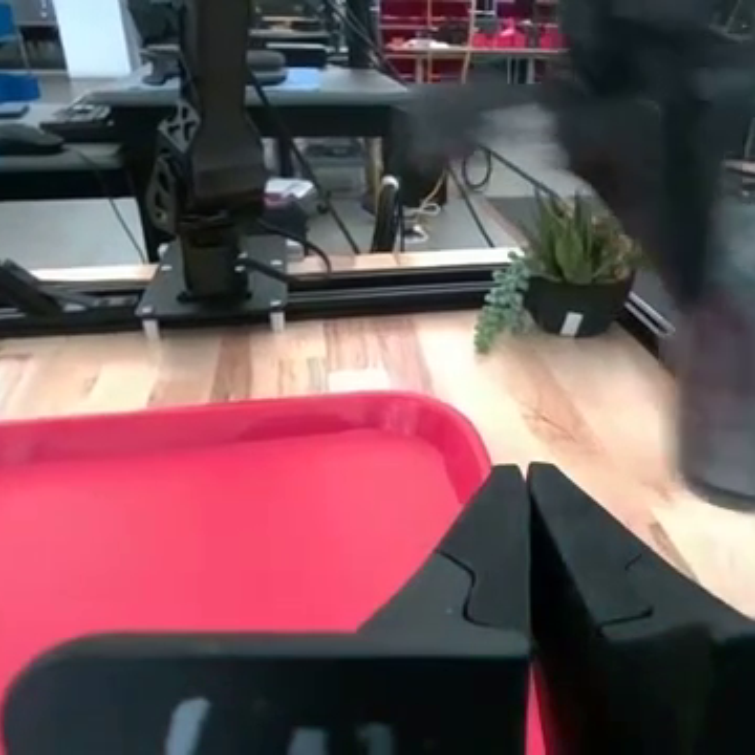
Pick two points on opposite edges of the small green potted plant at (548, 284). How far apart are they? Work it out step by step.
Physical span ≈ 10.0 cm
Endpoints: (510, 262), (610, 322)
Span in pixels = √((610 - 510)² + (322 - 262)²) = 117 px
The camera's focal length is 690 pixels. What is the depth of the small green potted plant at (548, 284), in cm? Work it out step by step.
Depth = focal length × physical span / span in pixels = 690 × 10.0 / 117 = 59.0 cm
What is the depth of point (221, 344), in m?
0.562
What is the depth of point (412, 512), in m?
0.379
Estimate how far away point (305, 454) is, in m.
0.423
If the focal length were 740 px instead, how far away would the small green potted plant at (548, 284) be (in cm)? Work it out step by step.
Depth = focal length × physical span / span in pixels = 740 × 10.0 / 117 = 63.2 cm
